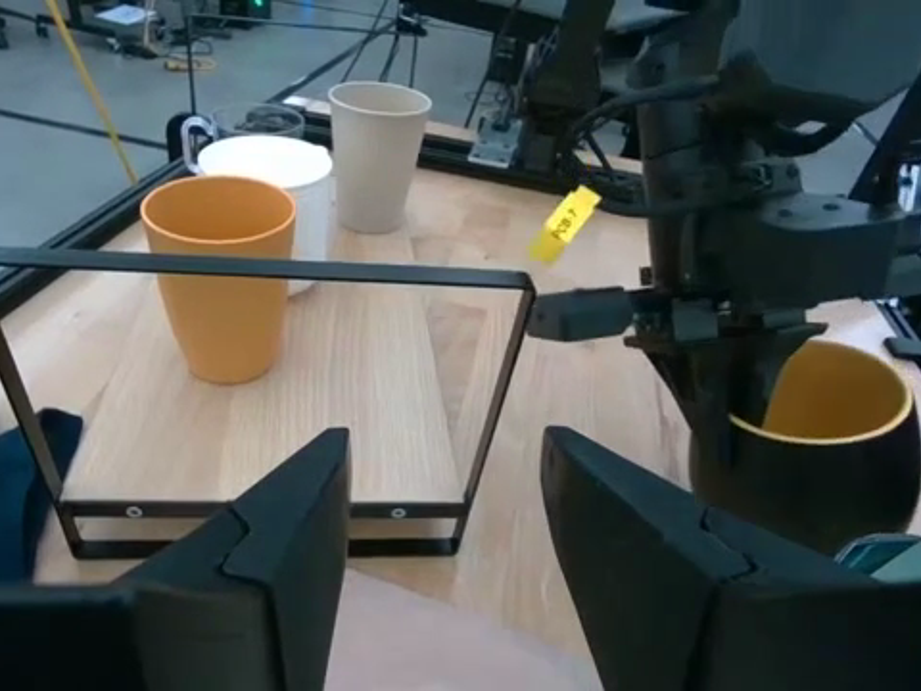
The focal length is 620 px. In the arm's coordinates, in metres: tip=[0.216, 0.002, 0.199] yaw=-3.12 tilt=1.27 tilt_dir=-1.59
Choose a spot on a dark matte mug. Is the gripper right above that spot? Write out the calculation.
Dark matte mug: pixel (816, 476)
Spot straight below the gripper: below the picture
Gap right in the picture ≈ 0.204 m
Gap up in the picture ≈ 0.119 m
Picture right, in the arm's axes = (cos(yaw), sin(yaw)) = (cos(-3.12), sin(-3.12)) = (-1.000, -0.022)
Picture up, in the arm's axes = (-sin(yaw), cos(yaw)) = (0.022, -1.000)
Move = gap right × picture right + gap up × picture up = 0.204 × (-1.000, -0.022) + 0.119 × (0.022, -1.000) = (-0.201, -0.123) m
Target = tip + move = (0.216, 0.002) + (-0.201, -0.123) = (0.015, -0.121) m
Length of the move = √((-0.201)² + (-0.123)²) = 0.236 m
Lined up (within 0.02 m)? 0.236 ≥ 0.02, so no
